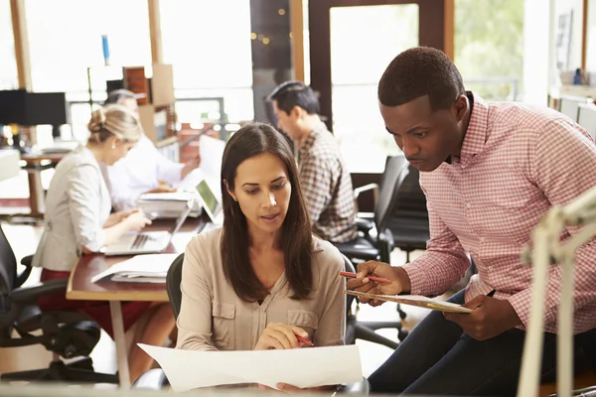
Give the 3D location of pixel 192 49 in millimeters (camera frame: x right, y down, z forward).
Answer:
(-1004, -1419, 6730)

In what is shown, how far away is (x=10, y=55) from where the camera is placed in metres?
7.04

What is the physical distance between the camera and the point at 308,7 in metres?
6.08

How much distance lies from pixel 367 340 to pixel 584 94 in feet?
8.26

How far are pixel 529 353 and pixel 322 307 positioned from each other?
4.56 ft

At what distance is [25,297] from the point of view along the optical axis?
271cm

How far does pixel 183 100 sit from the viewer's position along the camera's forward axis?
6.82 meters

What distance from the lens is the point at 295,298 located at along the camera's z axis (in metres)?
1.76

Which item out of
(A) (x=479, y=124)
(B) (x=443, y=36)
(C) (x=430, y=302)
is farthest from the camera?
(B) (x=443, y=36)

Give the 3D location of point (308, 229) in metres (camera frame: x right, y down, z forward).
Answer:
(0.03, 0.08, 1.82)

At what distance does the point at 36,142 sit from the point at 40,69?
743mm

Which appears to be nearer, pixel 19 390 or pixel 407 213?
pixel 19 390

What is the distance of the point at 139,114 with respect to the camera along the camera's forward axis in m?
5.56

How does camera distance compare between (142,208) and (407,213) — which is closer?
(142,208)

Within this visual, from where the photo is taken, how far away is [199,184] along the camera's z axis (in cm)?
274

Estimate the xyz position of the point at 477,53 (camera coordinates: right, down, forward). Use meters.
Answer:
(1.51, -1.23, 5.98)

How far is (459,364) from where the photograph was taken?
1557 mm

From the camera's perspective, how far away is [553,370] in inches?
60.0

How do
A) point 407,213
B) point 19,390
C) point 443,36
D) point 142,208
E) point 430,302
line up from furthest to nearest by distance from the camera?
point 443,36
point 407,213
point 142,208
point 430,302
point 19,390

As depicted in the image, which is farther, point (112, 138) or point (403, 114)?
point (112, 138)

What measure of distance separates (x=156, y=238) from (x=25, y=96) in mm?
4135

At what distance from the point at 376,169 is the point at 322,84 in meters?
0.88

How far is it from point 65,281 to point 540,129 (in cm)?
191
